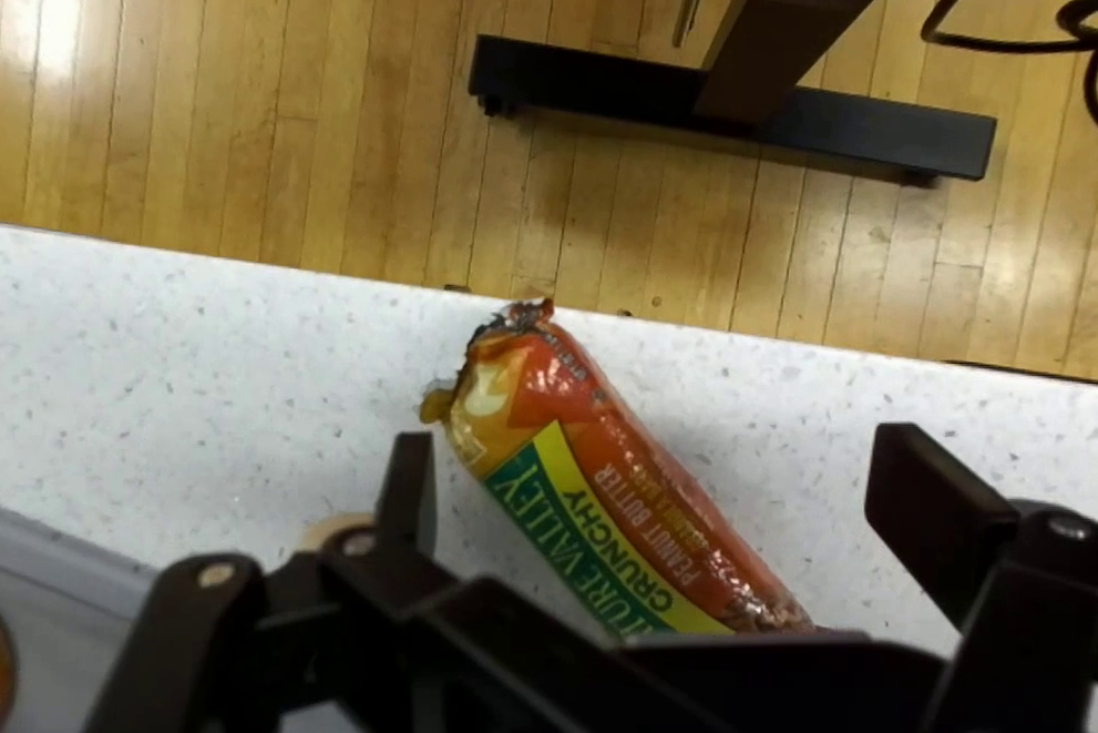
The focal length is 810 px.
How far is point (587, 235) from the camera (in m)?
1.008
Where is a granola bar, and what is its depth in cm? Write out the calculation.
Pixel: (604, 490)
Edge pixels: (545, 560), (672, 456)
Span in pixels = sqrt((672 - 545)^2 + (560 - 456)^2) = 164 px
Physical span ≈ 4.1 cm
Distance = focal length * physical span / span in pixels = 810 * 4.1 / 164 = 20.2 cm
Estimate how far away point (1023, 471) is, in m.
0.211
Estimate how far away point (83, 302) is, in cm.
23.5
